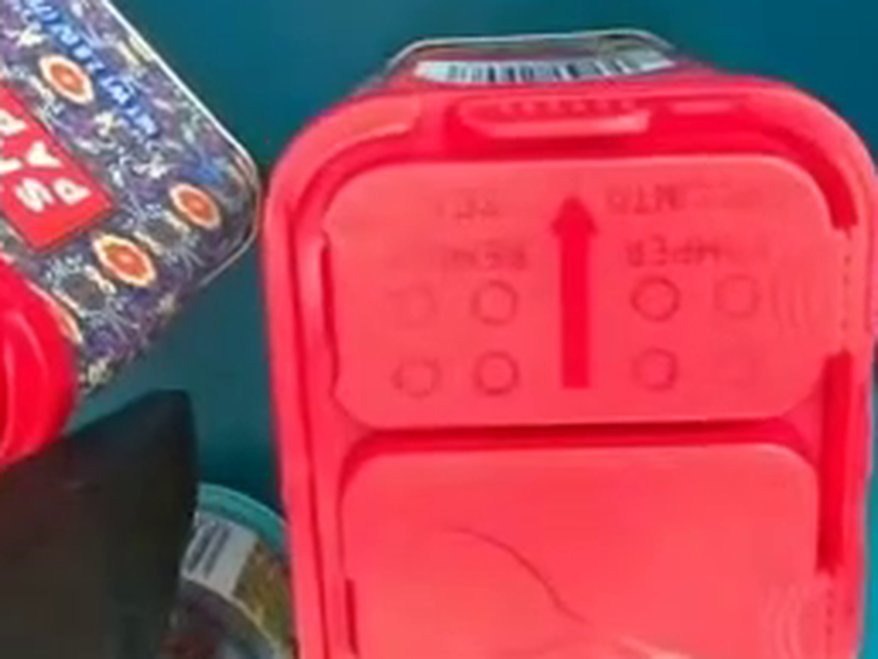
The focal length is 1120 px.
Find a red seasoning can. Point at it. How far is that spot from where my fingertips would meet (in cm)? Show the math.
Where the fingertips would meet: pixel (589, 452), depth: about 10.9 cm
Red seasoning can: pixel (575, 507), depth: about 9.1 cm
Forward = object depth - fingertip depth = 9.1 - 10.9 = -1.8 cm
Right of the fingertips: about -0.3 cm
Down from the fingertips: about 0.1 cm
Straight-line distance = sqrt(forward^2 + right^2 + down^2) = sqrt((-1.8)^2 + (-0.3)^2 + 0.1^2) = 1.8 cm
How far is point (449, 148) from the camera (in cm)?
8.4
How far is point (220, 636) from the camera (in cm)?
14.1
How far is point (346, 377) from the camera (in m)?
0.088
